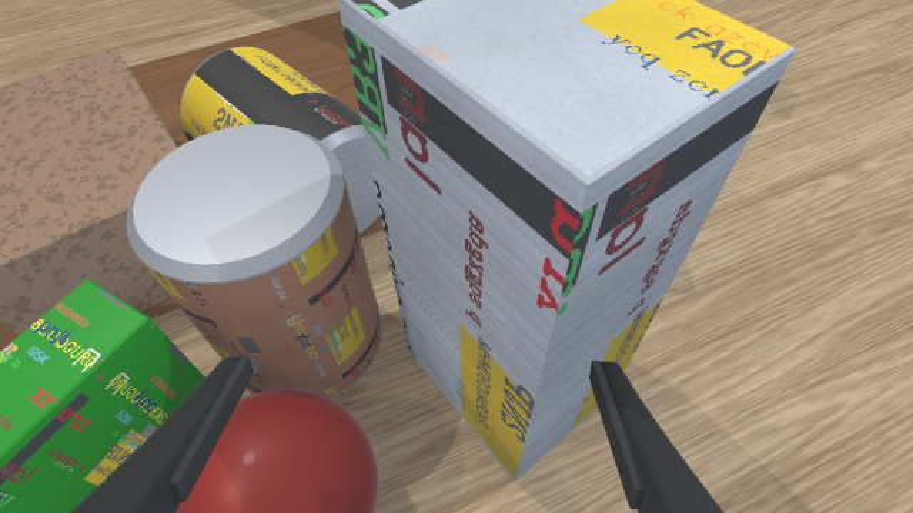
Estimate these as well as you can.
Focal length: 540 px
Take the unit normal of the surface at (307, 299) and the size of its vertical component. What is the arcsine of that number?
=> About 0°.
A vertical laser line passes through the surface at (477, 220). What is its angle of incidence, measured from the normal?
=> About 90°.
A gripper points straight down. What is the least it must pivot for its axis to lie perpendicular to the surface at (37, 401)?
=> About 0°.
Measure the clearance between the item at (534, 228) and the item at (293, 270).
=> About 0.014m.
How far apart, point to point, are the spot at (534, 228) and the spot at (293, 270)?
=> About 0.097m.
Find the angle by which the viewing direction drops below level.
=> About 53°.
